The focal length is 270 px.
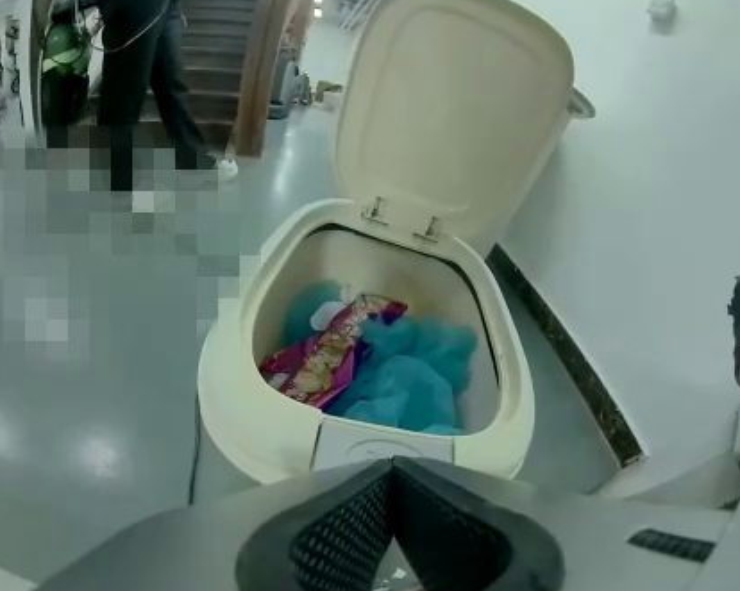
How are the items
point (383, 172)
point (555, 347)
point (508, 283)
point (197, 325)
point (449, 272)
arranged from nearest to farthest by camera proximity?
point (383, 172), point (449, 272), point (197, 325), point (555, 347), point (508, 283)

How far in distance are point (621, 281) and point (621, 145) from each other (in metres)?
0.50

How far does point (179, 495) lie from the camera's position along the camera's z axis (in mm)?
349

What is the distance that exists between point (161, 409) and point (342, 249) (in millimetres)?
492

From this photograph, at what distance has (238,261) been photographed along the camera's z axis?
0.81 meters

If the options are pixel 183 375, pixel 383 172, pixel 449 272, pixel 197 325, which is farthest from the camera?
pixel 197 325

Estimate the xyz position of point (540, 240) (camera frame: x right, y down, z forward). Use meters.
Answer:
(0.728, -0.254, 1.030)

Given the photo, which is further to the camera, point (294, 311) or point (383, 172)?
point (294, 311)

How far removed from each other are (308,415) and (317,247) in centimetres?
24.0

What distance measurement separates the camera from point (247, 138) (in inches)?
56.07

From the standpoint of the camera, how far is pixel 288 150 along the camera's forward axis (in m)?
1.76

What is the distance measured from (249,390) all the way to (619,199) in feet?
3.78

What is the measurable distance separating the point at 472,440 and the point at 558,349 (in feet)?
3.42

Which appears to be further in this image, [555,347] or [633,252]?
[555,347]

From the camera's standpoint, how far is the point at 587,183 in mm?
822

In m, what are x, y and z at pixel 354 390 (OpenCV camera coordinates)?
(-0.015, 0.087, 0.238)

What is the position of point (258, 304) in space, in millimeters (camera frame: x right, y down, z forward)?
(-72, 5, 170)

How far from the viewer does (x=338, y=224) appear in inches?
11.54

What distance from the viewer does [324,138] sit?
7.421 feet

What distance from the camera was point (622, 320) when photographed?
0.67 metres

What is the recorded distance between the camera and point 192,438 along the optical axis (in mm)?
427

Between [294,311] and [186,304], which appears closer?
[294,311]

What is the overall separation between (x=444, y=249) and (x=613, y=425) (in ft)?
3.02
